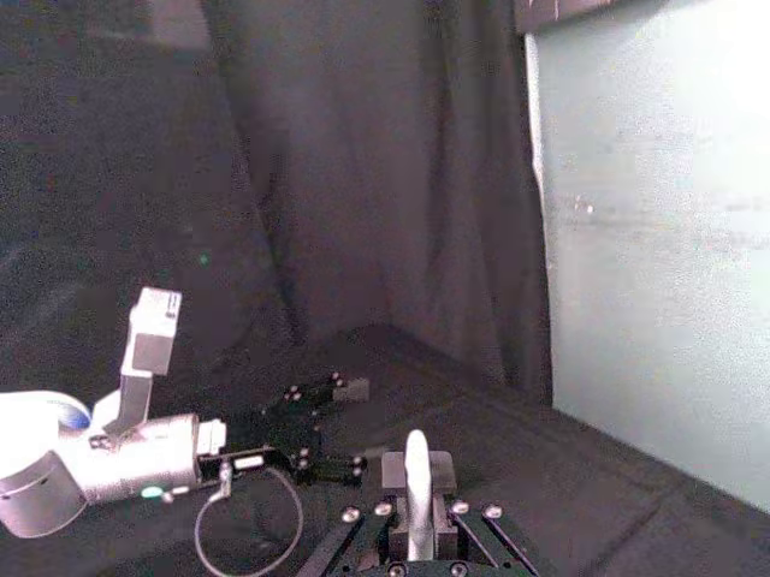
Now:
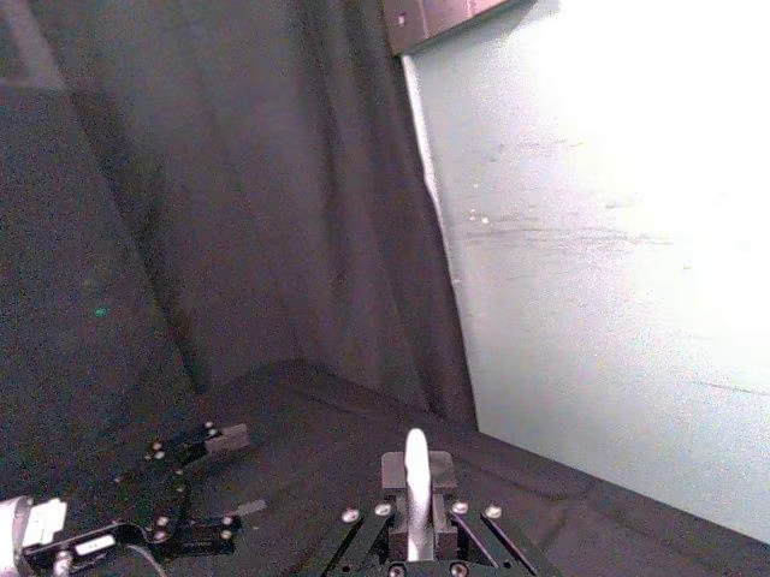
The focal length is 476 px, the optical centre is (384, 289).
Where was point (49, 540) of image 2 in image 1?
[216, 452]
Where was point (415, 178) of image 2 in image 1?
[523, 160]
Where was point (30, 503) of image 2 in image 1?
[198, 419]
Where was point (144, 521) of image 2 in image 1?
[289, 449]
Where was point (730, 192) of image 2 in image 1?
out of view
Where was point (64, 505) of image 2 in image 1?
[224, 425]
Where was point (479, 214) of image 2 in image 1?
[584, 202]
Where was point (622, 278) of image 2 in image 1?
[733, 282]
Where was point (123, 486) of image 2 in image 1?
[269, 417]
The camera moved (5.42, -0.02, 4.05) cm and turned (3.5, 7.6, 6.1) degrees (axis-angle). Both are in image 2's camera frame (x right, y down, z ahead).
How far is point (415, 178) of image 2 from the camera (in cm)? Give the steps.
Match in image 1: (523, 160)
Lens distortion: small
Without the rotation = (523, 160) rotated by (-3.5, -7.6, -6.1) degrees = (443, 184)
Shift in x = 443 - 415 = 28 px
Pixels from centre = 443 - 384 = 59 px
Depth = (focal length * move right - pixels from centre * move ahead) / shift = (476 * 5.42 - 59 * 4.05) / 28 = (2579.92 - 238.95) / 28 = 2340.97 / 28 = 83.6 cm
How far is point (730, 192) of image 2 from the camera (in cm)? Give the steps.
Match in image 1: out of view, so can't triangulate
Depth by eye ~ 53.3 cm
